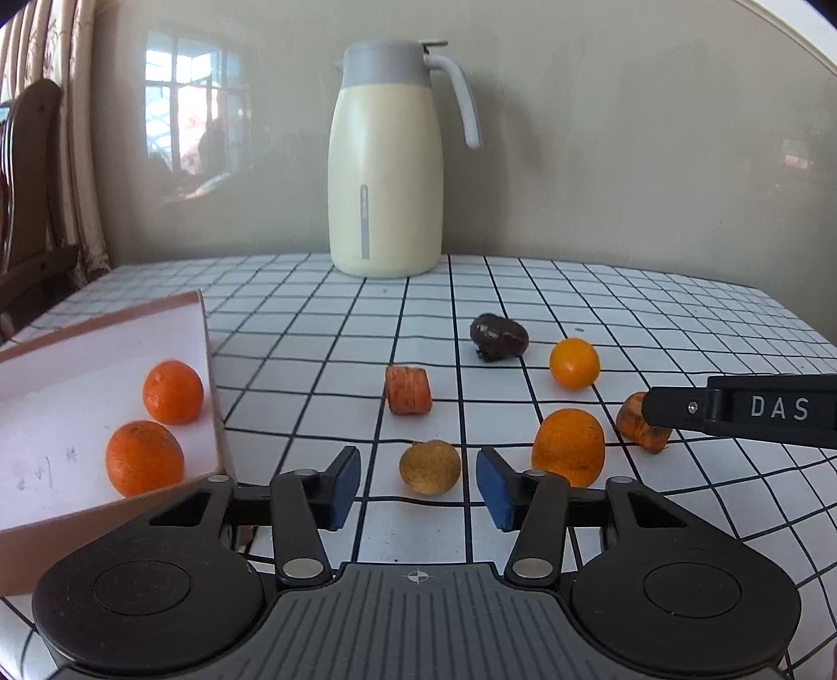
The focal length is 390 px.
(1) If a depth image from this camera shows near things brighter, would the small round brown fruit at (431, 466) appear brighter than the cream thermos jug?
Solution: Yes
(2) Would a line sliding down from the top of the photo reach the cream thermos jug before the small round brown fruit at (431, 466)?
Solution: Yes
(3) Subtracting the camera distance of the small round brown fruit at (431, 466) from that of the cream thermos jug, is the result negative or positive?
Solution: Positive
(4) Reading the photo as a north-up map, which of the cream thermos jug or the small round brown fruit at (431, 466) would you reach first when walking in from its northern edge?
Solution: The cream thermos jug
